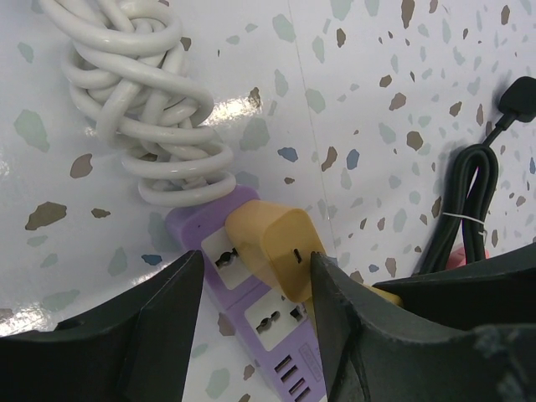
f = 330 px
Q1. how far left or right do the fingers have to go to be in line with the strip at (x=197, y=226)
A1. The sideways correction needed to align the end effector with the strip at (x=197, y=226) is 30mm left.

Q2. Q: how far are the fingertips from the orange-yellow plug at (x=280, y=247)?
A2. The distance separating the orange-yellow plug at (x=280, y=247) from the fingertips is 15mm.

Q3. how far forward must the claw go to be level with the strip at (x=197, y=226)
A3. Counting only the direction the gripper points, the strip at (x=197, y=226) is ahead of the jaw tips by 21mm.

